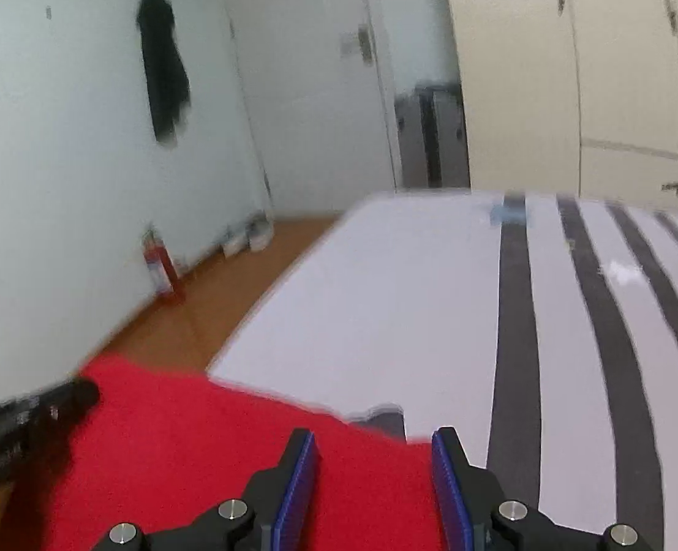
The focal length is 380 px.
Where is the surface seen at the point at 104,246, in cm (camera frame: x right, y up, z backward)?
(-96.8, 15.9, -134.9)

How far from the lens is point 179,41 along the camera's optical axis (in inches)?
60.57

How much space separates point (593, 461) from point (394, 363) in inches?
7.64

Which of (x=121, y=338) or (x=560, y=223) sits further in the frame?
(x=121, y=338)

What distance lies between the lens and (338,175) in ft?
6.502

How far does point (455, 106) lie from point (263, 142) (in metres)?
1.179

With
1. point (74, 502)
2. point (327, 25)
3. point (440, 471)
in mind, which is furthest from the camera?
point (327, 25)

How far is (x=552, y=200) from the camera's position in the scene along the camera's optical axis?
624mm

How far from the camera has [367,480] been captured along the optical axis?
105 millimetres

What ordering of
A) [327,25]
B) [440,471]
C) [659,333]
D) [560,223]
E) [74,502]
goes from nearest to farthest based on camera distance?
1. [440,471]
2. [74,502]
3. [659,333]
4. [560,223]
5. [327,25]

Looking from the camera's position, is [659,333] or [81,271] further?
[81,271]

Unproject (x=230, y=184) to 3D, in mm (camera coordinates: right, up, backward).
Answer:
(-599, 515, -2002)

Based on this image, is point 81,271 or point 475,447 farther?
point 81,271

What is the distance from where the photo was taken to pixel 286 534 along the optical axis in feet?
0.212

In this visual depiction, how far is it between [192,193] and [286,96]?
0.702m

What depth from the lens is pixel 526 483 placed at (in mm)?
201

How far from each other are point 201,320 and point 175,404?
1355mm

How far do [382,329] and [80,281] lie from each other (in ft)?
4.494

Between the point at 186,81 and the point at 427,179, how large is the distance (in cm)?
127.3

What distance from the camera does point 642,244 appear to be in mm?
439

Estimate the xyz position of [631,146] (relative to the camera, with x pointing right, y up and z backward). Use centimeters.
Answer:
(92.8, 48.0, -91.7)

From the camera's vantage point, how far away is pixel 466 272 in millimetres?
454

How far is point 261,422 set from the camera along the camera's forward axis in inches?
5.75
